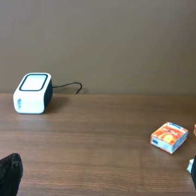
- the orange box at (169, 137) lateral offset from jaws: 12.8 centimetres right
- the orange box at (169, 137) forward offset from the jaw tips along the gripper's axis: 22.8 centimetres
